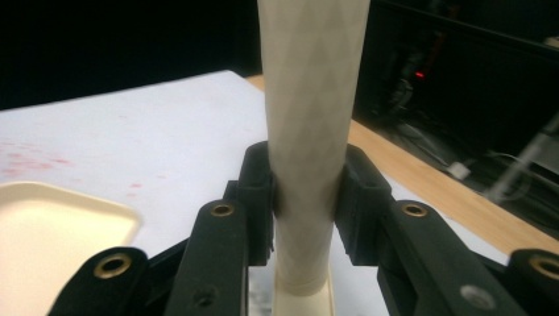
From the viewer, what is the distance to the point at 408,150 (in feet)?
5.271

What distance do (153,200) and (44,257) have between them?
82mm

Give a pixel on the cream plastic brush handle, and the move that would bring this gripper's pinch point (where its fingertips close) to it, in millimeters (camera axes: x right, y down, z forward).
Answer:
(310,119), offset (-1, -16, -42)

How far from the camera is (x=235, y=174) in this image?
0.294 m

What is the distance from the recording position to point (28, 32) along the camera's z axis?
26.58 inches

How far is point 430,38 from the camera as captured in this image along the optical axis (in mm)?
1600

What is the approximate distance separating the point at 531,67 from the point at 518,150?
36.2 cm

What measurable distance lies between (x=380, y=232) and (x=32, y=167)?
12.52 inches

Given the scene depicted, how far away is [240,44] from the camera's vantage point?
4.012 ft

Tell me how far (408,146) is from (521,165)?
0.520 meters

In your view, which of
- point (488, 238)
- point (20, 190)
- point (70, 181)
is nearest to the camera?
point (20, 190)

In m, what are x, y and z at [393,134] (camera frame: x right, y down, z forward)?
(0.683, -0.136, 1.708)

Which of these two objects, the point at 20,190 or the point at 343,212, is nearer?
the point at 343,212

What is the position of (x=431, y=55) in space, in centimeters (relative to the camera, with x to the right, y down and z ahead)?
(88.3, -59.0, 164.6)

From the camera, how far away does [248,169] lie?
8.7 cm

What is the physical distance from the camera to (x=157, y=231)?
229mm

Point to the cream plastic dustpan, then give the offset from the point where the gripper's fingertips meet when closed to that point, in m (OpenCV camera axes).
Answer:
(59, 250), offset (-0.165, 0.060, 0.090)

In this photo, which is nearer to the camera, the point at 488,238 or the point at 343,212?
the point at 343,212

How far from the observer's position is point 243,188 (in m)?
0.077
